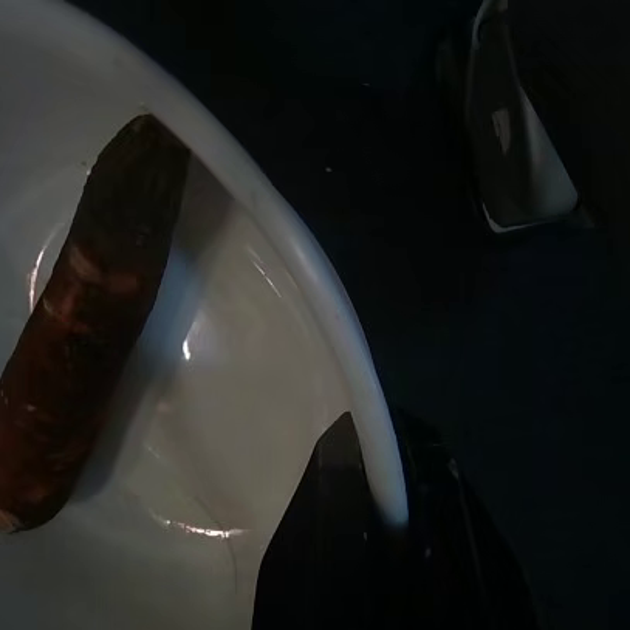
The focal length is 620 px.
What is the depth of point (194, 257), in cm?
12.2
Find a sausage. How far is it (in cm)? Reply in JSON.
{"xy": [50, 401], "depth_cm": 12.9}
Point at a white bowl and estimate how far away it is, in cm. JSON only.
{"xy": [102, 619], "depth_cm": 14.8}
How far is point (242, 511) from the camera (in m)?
0.14
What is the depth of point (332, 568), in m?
0.07
